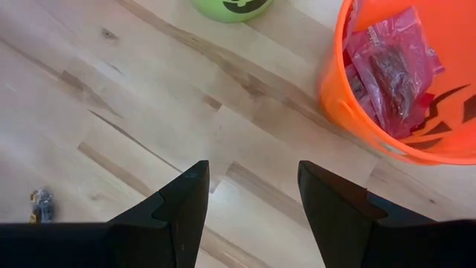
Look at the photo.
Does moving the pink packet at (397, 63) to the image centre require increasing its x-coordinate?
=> no
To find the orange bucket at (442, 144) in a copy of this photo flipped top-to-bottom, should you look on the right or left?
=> right
